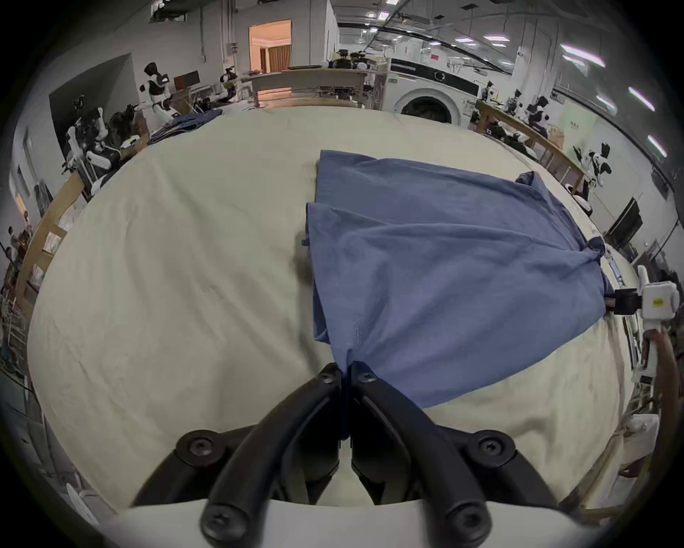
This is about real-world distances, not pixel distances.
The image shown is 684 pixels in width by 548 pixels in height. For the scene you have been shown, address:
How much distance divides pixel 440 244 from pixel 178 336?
0.874ft

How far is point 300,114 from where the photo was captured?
50.9 cm

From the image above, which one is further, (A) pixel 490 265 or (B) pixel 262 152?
(B) pixel 262 152

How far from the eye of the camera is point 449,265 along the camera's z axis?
0.189 meters

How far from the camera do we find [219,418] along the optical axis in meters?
0.101

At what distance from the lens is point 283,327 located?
0.472 feet

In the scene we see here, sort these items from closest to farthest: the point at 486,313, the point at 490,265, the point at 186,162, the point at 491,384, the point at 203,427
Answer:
1. the point at 203,427
2. the point at 491,384
3. the point at 486,313
4. the point at 490,265
5. the point at 186,162

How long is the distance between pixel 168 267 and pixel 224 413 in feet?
0.515

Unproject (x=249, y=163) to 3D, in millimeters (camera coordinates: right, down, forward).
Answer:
(-154, -183, 282)

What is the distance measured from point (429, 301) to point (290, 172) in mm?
251

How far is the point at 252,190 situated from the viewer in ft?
0.779

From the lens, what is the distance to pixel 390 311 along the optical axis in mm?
161

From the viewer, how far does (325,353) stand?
13.6 cm

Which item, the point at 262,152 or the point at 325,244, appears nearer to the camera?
the point at 325,244

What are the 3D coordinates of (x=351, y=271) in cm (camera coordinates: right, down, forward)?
(0.7, -0.3, 17.4)

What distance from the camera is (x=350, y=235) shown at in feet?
0.641

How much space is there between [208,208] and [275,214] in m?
0.098

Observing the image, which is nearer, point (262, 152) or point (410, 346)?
point (410, 346)

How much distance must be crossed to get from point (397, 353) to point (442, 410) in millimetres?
64

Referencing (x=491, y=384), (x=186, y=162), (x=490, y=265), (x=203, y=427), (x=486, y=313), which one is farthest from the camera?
(x=186, y=162)

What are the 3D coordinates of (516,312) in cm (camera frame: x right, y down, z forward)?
(18.9, 4.1, 16.6)

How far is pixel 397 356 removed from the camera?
0.476 ft

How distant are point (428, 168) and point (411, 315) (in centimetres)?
25.1
